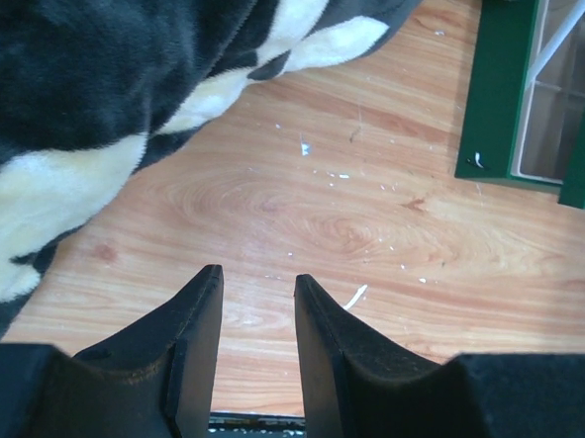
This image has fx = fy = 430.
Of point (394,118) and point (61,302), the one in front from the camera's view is point (61,302).
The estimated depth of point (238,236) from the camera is 334 mm.
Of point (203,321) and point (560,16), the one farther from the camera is point (560,16).
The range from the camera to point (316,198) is 355 mm.
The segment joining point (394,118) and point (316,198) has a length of 99 mm.
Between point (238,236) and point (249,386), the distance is 126 mm.
